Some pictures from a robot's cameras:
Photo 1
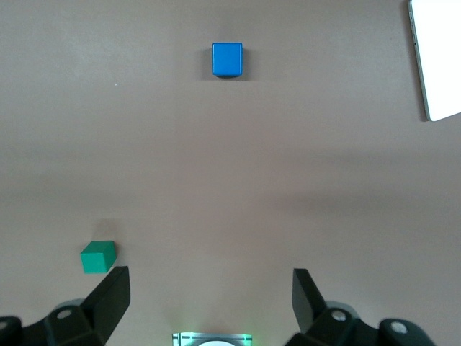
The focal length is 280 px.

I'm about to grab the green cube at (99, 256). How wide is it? 0.070 m
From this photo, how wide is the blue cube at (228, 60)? 0.051 m
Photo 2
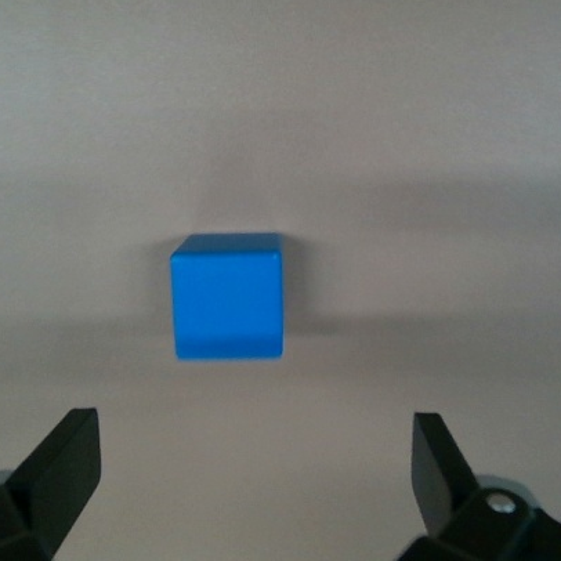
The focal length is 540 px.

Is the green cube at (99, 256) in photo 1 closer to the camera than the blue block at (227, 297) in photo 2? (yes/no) No
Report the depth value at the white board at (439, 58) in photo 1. 0.497 m
